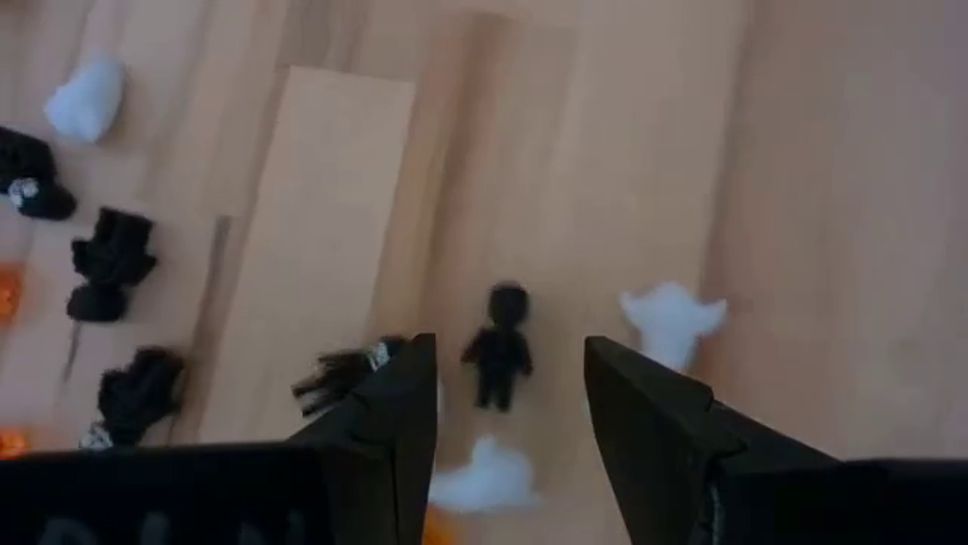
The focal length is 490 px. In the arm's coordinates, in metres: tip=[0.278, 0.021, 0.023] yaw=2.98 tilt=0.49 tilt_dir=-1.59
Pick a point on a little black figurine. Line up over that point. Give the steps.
Little black figurine: pixel (499, 348)
Spot straight below the gripper: (531, 358)
Gap right in the picture ≈ -0.009 m
Gap up in the picture ≈ 0.003 m
Picture right, in the arm's axes = (cos(yaw), sin(yaw)) = (cos(2.98), sin(2.98)) = (-0.987, 0.161)
Picture up, in the arm's axes = (-sin(yaw), cos(yaw)) = (-0.161, -0.987)
Move = gap right × picture right + gap up × picture up = -0.009 × (-0.987, 0.161) + 0.003 × (-0.161, -0.987) = (0.008, -0.004) m
New position = tip + move = (0.278, 0.021) + (0.008, -0.004) = (0.286, 0.017) m
Length of the move = √(0.008² + (-0.004)²) = 0.009 m
Lined up to begin with (within 0.02 m)? 0.009 < 0.02, so yes
